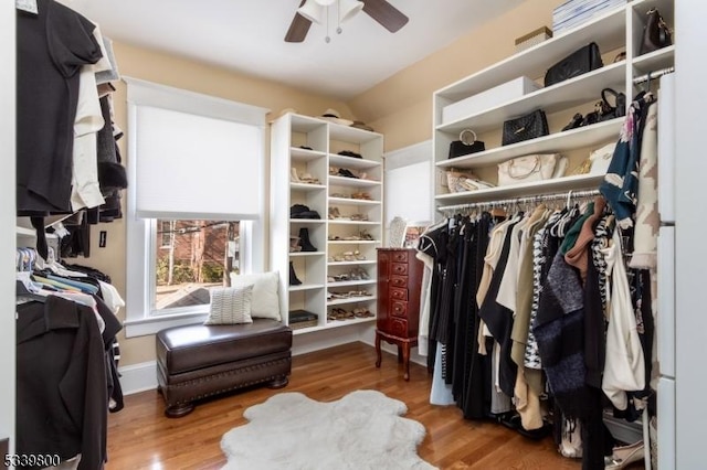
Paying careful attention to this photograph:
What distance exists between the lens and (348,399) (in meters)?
2.52

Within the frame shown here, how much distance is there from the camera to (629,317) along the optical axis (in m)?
1.49

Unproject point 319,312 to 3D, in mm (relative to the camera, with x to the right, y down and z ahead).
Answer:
(-331, 765, 3428)

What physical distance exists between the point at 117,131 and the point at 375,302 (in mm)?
2890

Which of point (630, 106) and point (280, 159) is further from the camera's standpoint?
point (280, 159)

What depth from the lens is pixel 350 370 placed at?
317 centimetres

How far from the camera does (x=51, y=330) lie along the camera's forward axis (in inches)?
40.5

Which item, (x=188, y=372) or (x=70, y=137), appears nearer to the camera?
(x=70, y=137)

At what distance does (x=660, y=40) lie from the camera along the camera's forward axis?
5.44 ft

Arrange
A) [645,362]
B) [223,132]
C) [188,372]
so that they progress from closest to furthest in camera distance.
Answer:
[645,362], [188,372], [223,132]

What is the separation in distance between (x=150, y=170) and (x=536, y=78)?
2.99 meters

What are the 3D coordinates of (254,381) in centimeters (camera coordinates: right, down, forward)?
(-75, 111, 264)

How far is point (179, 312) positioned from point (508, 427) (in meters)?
2.66

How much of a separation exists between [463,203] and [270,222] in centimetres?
182

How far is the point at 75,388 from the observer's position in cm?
105

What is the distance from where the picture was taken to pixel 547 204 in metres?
2.27

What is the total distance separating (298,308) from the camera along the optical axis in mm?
3641

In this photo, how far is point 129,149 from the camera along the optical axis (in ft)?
9.00

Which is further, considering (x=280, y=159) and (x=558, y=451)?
(x=280, y=159)

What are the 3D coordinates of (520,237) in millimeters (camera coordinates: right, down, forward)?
(951, 16, 1984)

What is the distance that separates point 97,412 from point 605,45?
296cm

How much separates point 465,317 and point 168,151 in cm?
265

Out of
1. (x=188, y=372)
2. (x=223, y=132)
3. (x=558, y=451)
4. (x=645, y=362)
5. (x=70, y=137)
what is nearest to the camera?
(x=70, y=137)
